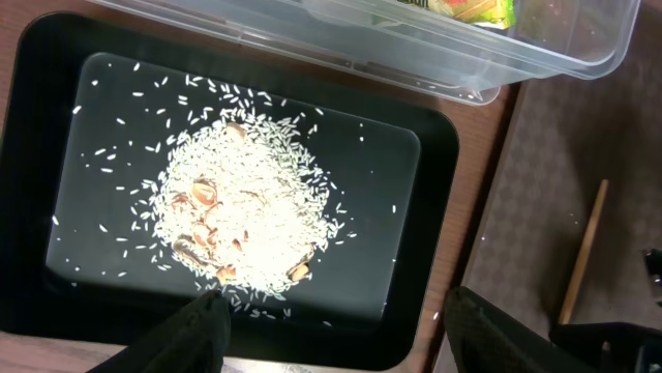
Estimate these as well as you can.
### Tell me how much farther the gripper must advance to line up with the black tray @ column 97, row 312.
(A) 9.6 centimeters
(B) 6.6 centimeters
(A) 9.6 centimeters

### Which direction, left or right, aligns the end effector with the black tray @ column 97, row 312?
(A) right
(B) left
(B) left

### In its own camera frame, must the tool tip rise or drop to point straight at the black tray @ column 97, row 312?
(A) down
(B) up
(A) down

